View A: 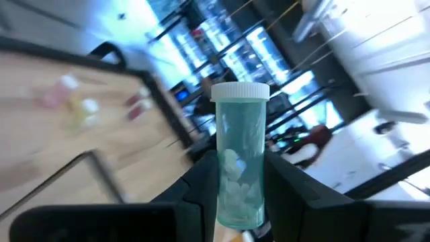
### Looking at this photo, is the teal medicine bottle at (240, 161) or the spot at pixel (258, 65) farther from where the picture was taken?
spot at pixel (258, 65)

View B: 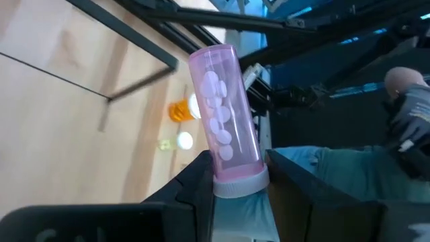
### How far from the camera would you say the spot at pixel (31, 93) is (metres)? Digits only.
0.22

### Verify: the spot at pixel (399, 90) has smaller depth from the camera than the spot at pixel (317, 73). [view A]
yes

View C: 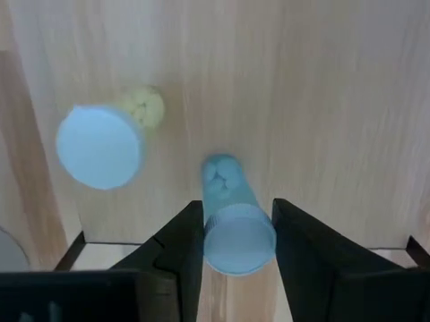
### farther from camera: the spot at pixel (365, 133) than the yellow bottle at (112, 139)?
yes

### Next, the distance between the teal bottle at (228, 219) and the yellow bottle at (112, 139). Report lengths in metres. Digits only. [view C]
0.04

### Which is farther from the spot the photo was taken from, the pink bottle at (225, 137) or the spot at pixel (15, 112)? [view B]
spot at pixel (15, 112)

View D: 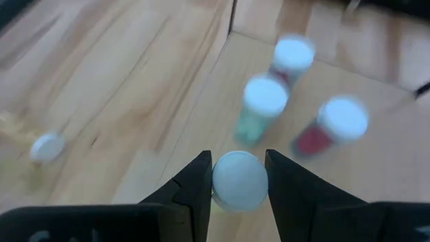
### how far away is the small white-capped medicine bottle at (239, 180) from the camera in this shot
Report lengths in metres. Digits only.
0.09

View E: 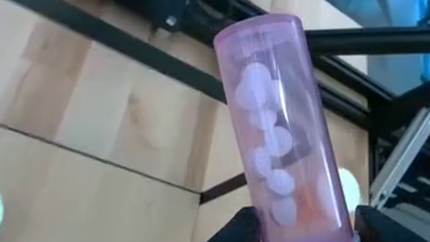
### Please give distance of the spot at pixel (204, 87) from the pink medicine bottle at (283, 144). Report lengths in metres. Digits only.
0.33

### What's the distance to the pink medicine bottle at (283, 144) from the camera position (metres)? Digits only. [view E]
0.09

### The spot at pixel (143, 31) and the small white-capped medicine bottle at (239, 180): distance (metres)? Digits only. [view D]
0.26

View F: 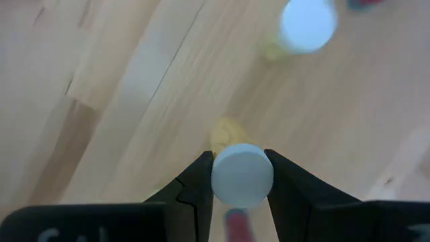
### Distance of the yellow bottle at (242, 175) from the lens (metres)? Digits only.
0.09

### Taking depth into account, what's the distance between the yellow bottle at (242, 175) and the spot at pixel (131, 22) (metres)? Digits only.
0.18

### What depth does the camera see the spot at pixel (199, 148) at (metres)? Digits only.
0.17

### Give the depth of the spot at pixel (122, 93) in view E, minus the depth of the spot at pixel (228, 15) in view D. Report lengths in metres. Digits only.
0.06

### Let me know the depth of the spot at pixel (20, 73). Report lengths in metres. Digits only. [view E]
0.33

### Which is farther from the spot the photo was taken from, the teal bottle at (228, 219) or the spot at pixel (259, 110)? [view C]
spot at pixel (259, 110)

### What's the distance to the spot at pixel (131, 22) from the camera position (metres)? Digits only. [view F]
0.20

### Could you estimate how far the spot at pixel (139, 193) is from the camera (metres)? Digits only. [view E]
0.29

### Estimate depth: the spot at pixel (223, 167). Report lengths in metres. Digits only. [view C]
0.14

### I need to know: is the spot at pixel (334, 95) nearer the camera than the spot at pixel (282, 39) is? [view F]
no

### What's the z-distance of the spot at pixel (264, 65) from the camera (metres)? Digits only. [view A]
3.50

